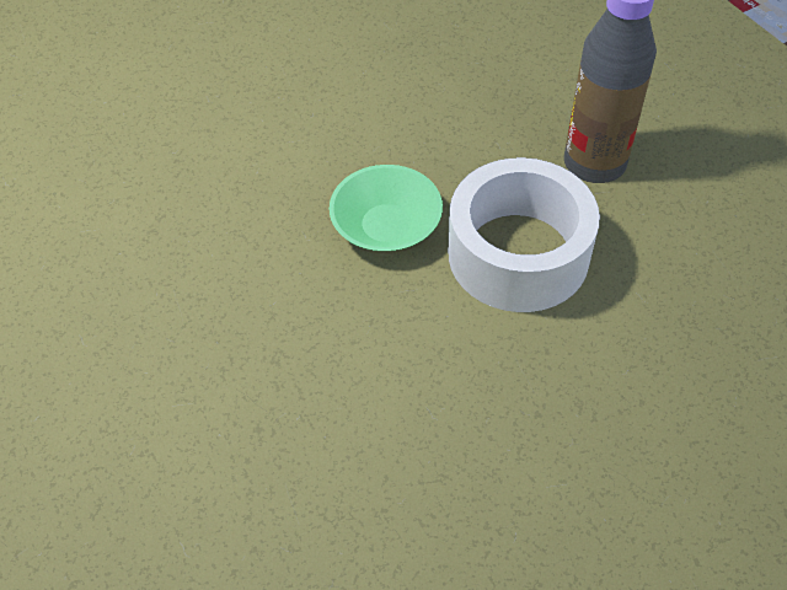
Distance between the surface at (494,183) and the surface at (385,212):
0.089 meters
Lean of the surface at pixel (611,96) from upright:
0 degrees
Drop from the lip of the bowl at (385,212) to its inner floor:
0.019 meters
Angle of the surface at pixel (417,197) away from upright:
47 degrees
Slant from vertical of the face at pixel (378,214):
90 degrees
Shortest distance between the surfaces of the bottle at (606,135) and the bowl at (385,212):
0.111 meters
